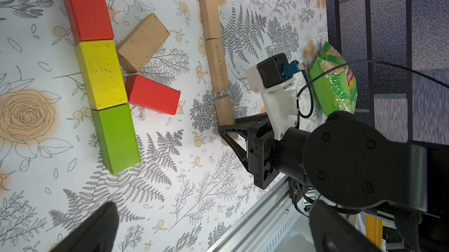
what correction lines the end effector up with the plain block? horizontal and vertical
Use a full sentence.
To face the plain block head-on, the hand should translate 2.9 in left and 1.7 in up.
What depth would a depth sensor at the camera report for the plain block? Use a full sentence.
The range from the camera to the plain block is 8.3 in.
